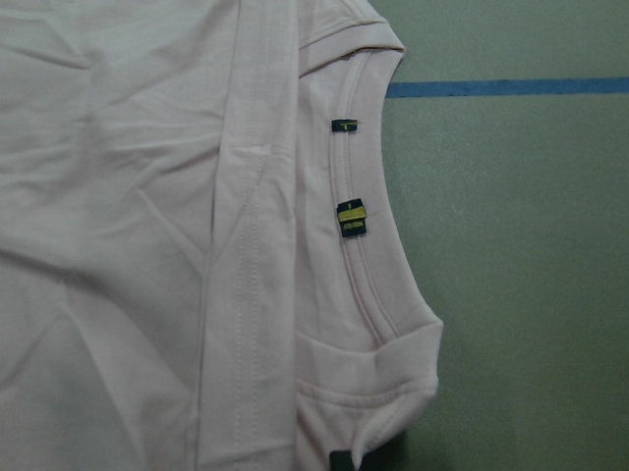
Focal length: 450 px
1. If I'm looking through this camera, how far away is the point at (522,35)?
9.7 in
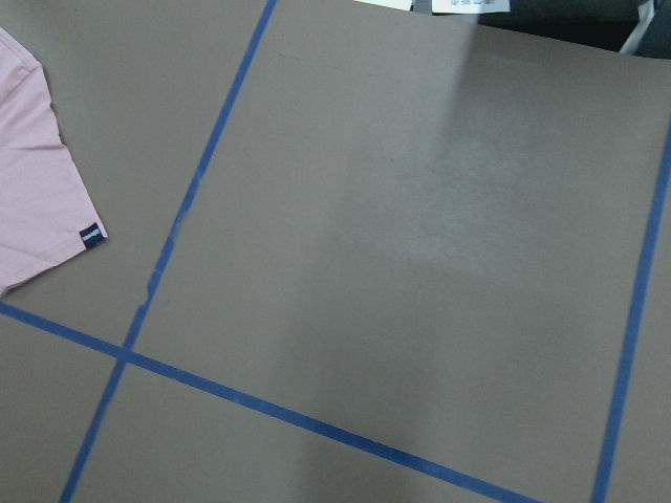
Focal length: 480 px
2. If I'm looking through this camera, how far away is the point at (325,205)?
17.5 in
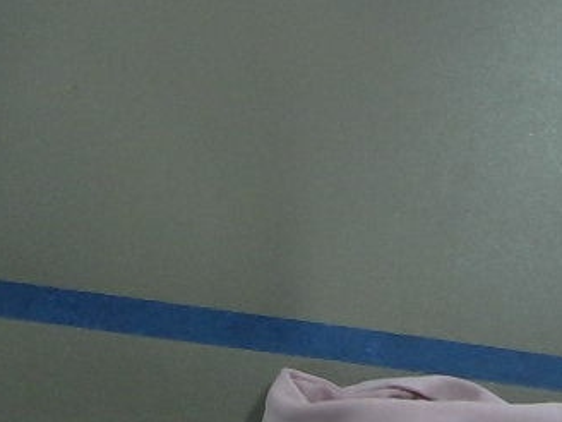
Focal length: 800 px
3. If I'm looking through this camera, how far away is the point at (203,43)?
10.0 in
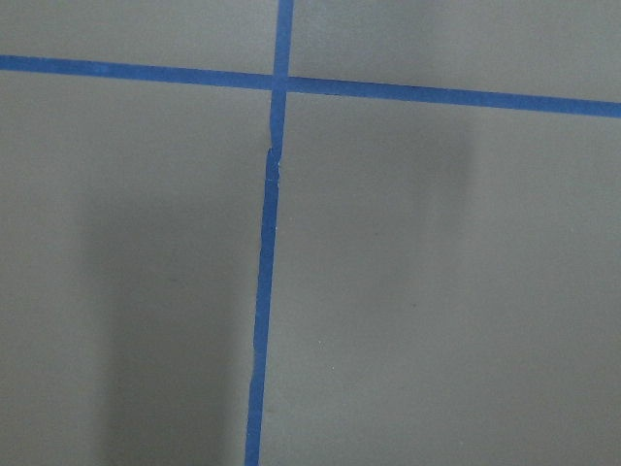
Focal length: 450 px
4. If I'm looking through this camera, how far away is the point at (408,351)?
12.4 in
